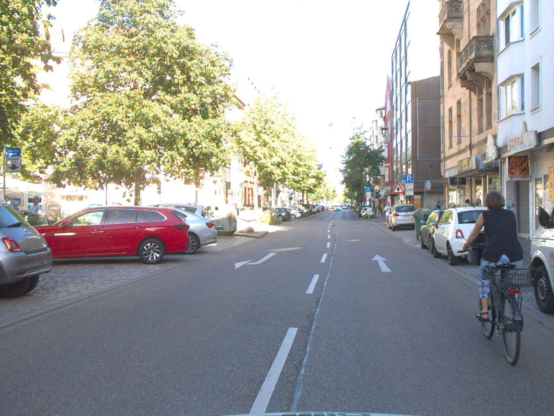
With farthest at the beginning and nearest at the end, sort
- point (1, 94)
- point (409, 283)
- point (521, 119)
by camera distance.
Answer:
point (521, 119)
point (1, 94)
point (409, 283)

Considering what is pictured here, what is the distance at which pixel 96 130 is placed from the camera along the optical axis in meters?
22.8

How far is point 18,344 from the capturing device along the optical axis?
6297mm

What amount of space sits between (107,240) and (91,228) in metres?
0.50

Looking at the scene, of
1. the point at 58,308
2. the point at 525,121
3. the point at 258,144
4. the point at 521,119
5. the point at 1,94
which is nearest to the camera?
the point at 58,308

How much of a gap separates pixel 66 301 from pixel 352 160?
213ft

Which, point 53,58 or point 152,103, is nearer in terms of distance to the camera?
point 53,58

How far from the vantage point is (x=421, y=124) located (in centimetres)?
5976

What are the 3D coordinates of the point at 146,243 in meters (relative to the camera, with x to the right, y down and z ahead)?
(-3.42, 0.90, 14.84)

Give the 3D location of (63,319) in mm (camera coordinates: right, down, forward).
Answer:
(-2941, 1457, 7827)

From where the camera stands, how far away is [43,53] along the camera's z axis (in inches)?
414

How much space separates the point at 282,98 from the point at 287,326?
5550 centimetres

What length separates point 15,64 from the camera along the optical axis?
11204mm

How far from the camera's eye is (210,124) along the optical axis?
24.5 m

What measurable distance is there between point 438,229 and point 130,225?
8952 millimetres

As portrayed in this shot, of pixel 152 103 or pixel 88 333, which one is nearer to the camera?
pixel 88 333

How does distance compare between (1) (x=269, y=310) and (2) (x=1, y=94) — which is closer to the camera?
(1) (x=269, y=310)

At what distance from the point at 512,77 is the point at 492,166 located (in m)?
5.04

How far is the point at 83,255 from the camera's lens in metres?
14.5

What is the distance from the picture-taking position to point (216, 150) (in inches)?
935

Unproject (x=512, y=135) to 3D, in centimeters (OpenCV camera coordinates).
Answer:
(950, -278, 2220)

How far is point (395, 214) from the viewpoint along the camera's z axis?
1383 inches

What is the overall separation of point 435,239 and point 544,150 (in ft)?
21.5
